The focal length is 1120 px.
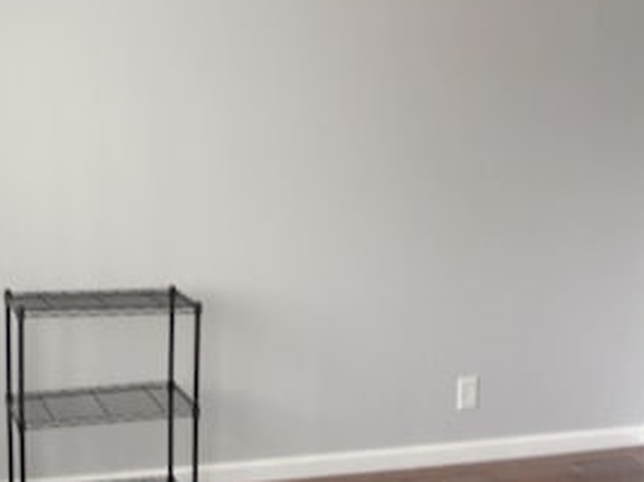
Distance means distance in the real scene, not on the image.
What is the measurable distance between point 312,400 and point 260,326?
0.35 metres

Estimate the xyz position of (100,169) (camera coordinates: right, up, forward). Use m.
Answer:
(-0.73, 0.24, 3.65)

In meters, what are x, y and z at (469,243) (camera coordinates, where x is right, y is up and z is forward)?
(0.53, -0.01, 4.23)

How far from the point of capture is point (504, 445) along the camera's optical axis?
440 cm

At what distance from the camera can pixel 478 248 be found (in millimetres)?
4248

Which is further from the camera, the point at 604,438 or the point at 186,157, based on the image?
the point at 604,438

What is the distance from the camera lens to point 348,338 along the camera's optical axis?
13.4ft

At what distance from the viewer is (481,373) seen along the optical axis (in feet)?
14.2

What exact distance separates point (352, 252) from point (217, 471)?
91 cm

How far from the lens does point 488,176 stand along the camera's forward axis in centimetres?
423

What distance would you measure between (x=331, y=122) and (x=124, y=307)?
3.25ft

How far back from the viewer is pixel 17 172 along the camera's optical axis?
354 cm

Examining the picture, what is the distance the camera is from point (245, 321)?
12.8 feet

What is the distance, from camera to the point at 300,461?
4.06m

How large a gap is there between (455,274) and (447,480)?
75cm

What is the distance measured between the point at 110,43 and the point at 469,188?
1425 mm

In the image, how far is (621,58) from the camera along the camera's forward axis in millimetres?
4395

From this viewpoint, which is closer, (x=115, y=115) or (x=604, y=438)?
(x=115, y=115)

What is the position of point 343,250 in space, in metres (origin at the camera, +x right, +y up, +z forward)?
(0.07, -0.03, 4.03)

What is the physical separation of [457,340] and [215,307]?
966 mm
